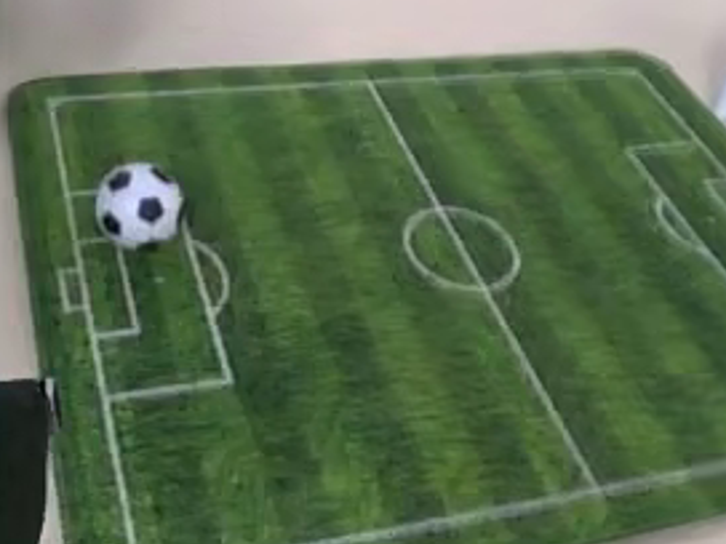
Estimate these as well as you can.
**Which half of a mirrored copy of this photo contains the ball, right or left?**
right

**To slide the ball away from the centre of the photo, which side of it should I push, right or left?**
right

